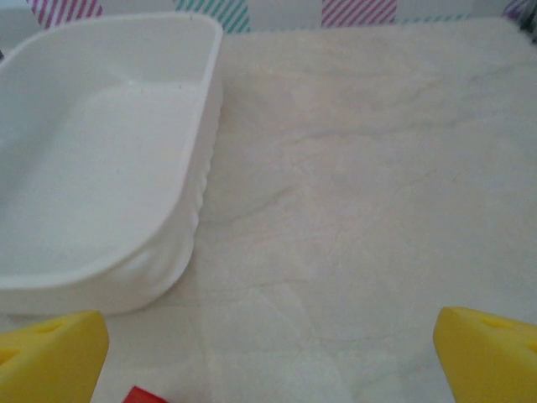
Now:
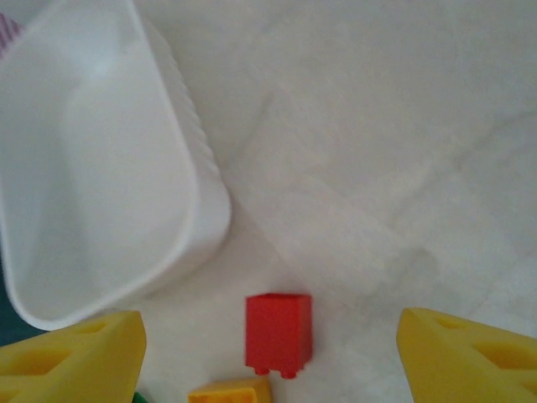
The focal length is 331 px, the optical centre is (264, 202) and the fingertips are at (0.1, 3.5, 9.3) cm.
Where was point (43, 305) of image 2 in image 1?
out of view
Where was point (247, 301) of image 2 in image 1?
[134, 391]
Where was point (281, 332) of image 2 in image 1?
out of view
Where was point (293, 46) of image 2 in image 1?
[332, 161]
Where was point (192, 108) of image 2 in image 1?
[209, 158]
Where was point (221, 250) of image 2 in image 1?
[142, 311]
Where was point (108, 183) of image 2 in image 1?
[77, 176]
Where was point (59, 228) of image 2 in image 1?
out of view
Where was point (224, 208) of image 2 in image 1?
[177, 265]
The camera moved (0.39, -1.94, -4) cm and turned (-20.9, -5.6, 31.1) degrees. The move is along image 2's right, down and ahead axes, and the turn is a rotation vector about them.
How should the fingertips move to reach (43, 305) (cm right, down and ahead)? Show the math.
Match in image 1: out of view, so can't triangulate
Depth ≈ 22.2 cm
Right of the camera ≈ -15.1 cm
Down from the camera ≈ 7.0 cm
Offset = (right, down, depth) - fingertips = (-15.1, 7.0, 22.2) - (0.1, 3.5, 9.3) = (-15.2, 3.5, 12.9) cm
Between the fingers? no
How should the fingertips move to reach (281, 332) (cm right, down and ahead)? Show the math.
Match in image 1: out of view, so can't triangulate
Depth ≈ 18.0 cm
Right of the camera = (x - centre x) × depth / focal length = (281 - 264) × 18.0 / 331 = 0.9 cm
Down from the camera = (y - centre y) × depth / focal length = (332 - 202) × 18.0 / 331 = 7.1 cm
Offset = (right, down, depth) - fingertips = (0.9, 7.1, 18.0) - (0.1, 3.5, 9.3) = (0.8, 3.6, 8.7) cm
Between the fingers? no
